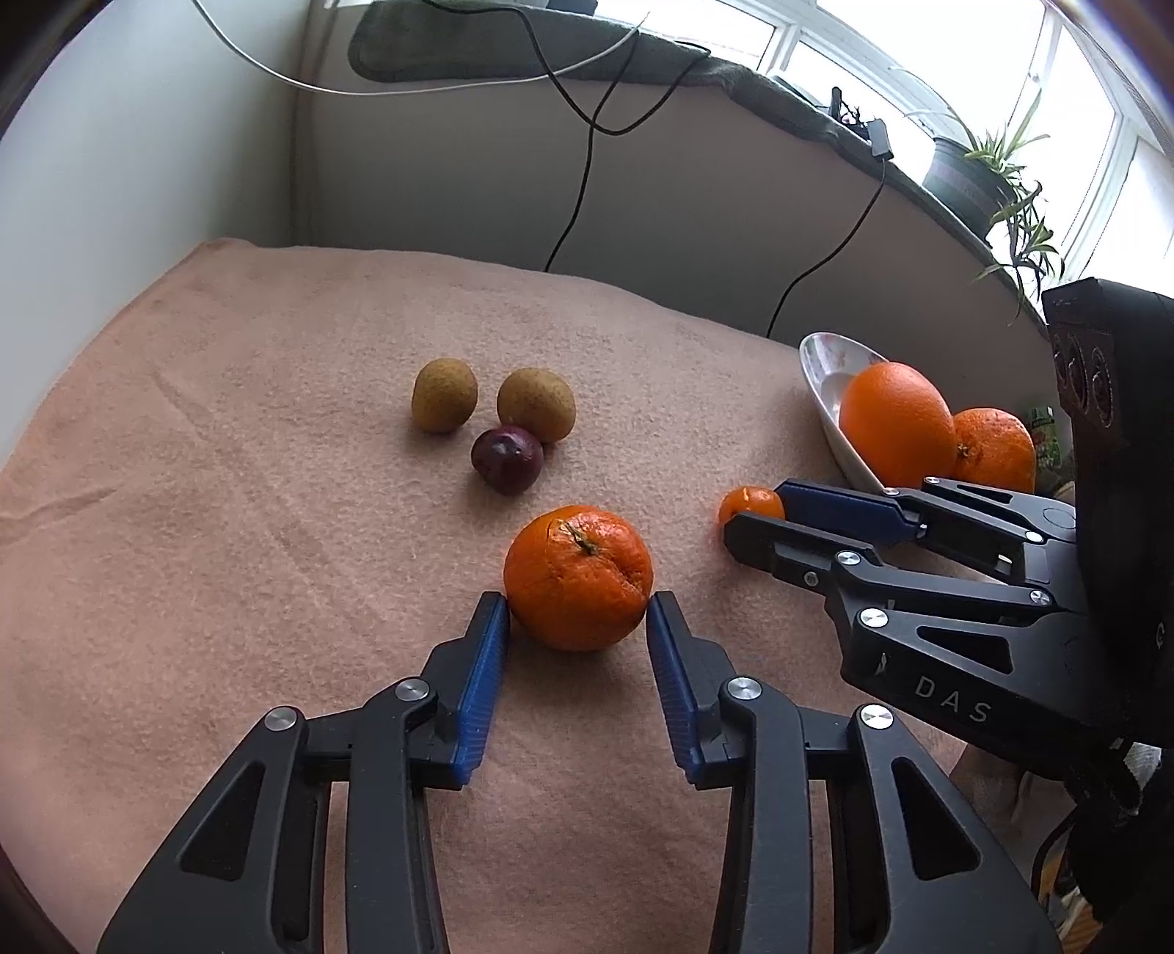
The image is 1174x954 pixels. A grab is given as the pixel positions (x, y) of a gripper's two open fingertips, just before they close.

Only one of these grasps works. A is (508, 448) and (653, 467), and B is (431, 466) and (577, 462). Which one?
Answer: B

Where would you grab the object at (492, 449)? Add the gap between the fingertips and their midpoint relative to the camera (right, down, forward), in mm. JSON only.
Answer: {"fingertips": [[426, 460], [583, 465]], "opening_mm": 55, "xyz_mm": [-24, -9, 152]}

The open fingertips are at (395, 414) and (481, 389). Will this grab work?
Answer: Yes

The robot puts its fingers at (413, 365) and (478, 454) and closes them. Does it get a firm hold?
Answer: No

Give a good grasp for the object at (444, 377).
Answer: [[409, 456], [470, 362]]

